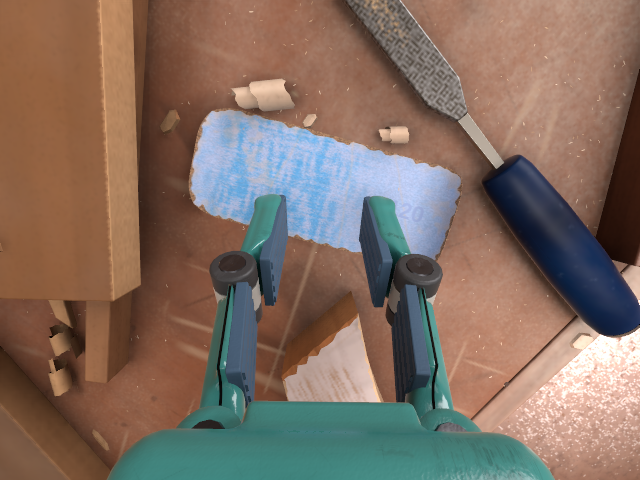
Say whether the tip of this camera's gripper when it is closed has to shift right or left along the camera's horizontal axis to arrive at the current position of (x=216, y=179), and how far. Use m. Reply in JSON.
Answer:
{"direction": "left", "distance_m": 0.061}

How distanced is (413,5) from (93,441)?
330 mm

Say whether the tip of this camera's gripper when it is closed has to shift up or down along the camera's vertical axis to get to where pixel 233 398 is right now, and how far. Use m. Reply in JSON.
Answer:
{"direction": "down", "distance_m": 0.039}

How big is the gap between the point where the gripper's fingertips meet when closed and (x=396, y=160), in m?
0.07

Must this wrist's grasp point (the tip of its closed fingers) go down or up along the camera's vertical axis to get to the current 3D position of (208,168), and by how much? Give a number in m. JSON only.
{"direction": "up", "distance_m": 0.039}

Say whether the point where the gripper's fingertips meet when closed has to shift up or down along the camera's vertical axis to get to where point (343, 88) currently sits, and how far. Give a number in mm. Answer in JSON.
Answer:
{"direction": "up", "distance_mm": 81}

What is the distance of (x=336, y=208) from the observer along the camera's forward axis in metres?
0.18

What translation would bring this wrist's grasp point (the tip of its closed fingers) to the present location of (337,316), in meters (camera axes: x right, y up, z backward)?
(0.008, -0.044, -0.041)

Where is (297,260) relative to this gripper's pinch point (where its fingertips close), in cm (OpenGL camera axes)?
(-1.5, -1.4, -5.5)

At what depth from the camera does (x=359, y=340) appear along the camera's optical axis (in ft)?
0.54

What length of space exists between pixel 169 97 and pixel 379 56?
0.382ft

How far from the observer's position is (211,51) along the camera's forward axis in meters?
0.17

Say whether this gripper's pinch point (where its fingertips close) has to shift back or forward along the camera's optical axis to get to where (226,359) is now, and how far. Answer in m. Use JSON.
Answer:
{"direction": "back", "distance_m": 0.060}

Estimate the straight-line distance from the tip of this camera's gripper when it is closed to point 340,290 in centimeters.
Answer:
6.8

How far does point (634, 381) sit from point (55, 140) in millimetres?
1770

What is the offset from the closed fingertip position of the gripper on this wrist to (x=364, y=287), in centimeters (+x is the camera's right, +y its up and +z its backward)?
(2.5, -3.1, -5.8)

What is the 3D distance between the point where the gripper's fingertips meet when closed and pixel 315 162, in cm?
6.1

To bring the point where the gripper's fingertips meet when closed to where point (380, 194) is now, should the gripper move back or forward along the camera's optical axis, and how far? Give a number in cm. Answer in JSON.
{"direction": "forward", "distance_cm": 4.8}

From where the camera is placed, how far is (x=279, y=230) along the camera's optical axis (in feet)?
0.40

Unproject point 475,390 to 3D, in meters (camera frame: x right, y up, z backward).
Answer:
(0.102, -0.099, -0.208)
